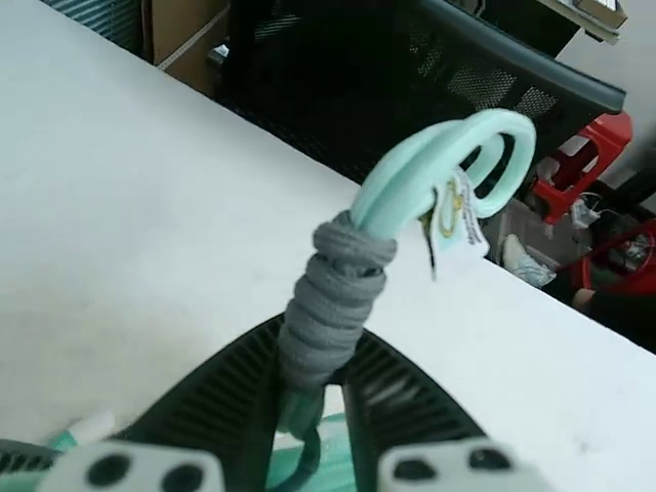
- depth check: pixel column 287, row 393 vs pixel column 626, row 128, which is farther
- Pixel column 626, row 128
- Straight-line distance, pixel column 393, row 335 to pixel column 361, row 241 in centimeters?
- ~30.2 cm
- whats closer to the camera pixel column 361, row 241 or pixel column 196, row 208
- Pixel column 361, row 241
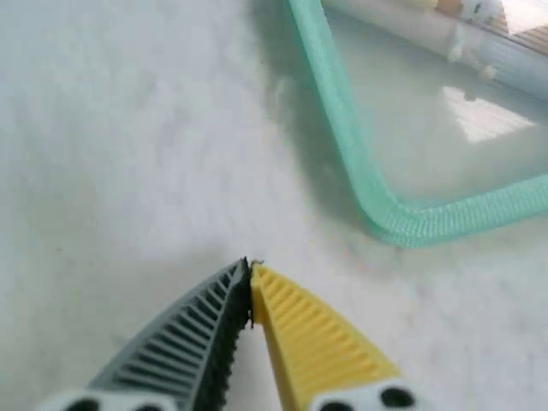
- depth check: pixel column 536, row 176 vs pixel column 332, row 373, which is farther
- Pixel column 536, row 176
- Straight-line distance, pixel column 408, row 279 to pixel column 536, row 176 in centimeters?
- ~5.8 cm
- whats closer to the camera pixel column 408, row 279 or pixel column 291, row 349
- Pixel column 291, row 349
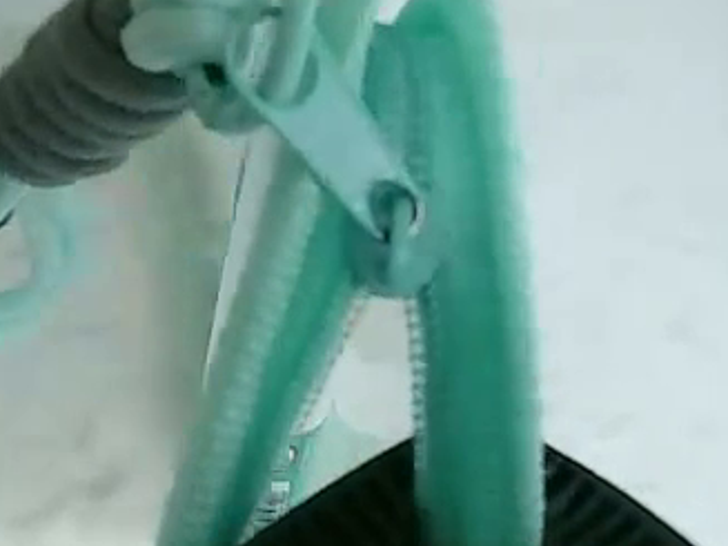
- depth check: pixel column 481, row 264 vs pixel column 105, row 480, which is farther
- Pixel column 105, row 480
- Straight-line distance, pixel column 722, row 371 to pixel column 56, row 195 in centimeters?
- ~25.4 cm
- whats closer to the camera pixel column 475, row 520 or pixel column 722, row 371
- Pixel column 475, row 520
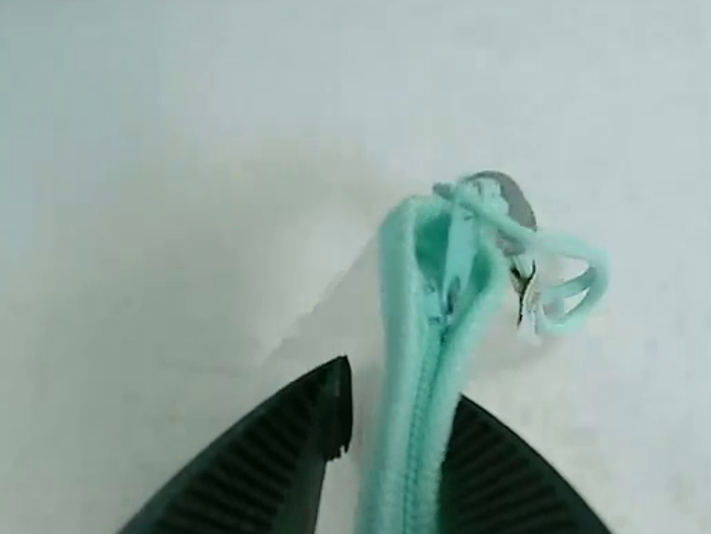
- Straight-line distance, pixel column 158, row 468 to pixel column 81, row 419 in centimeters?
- ~4.4 cm
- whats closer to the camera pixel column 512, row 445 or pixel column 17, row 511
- Pixel column 512, row 445
